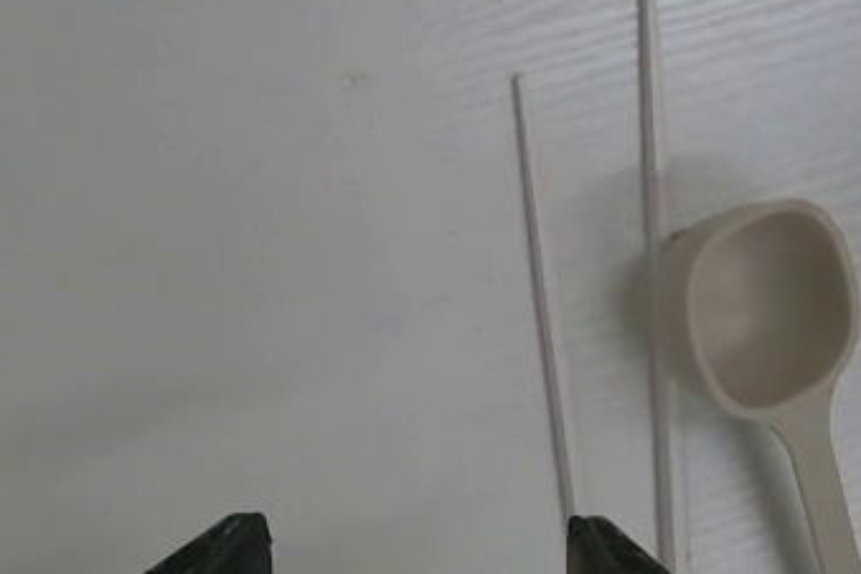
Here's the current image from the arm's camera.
- sideways alignment to the thin pale stick at x=557, y=389: 3 centimeters to the right
- forward TCP travel left to the thin pale stick at x=557, y=389: 8 centimeters
- required lateral move for the beige spoon at x=760, y=298: right
